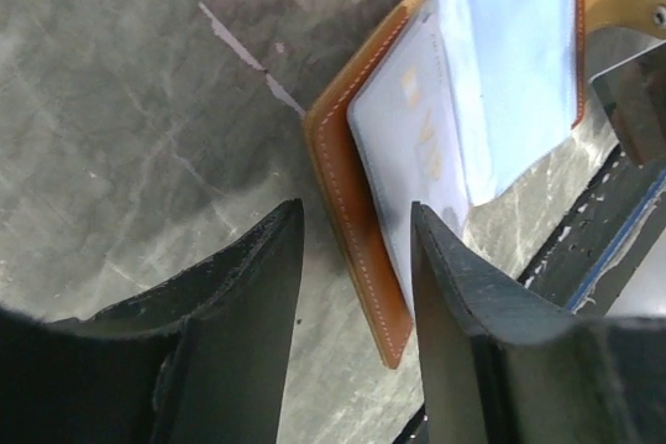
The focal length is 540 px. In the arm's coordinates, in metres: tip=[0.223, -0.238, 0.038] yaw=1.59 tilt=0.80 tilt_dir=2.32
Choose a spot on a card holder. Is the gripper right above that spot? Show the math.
Card holder: at (624, 1)
Spot straight below the gripper: (301, 175)
Error right in the image ≈ 0.152 m
Error up in the image ≈ 0.046 m
Image right, in the arm's axes = (cos(yaw), sin(yaw)) = (cos(1.59), sin(1.59)) = (-0.019, 1.000)
Image up, in the arm's axes = (-sin(yaw), cos(yaw)) = (-1.000, -0.019)
Move = error right × image right + error up × image up = 0.152 × (-0.019, 1.000) + 0.046 × (-1.000, -0.019) = (-0.049, 0.151) m
New position = tip + move = (0.223, -0.238) + (-0.049, 0.151) = (0.174, -0.087) m
Length of the move = √((-0.049)² + 0.151²) = 0.159 m
Lined up (within 0.02 m)? 0.159 ≥ 0.02, so no
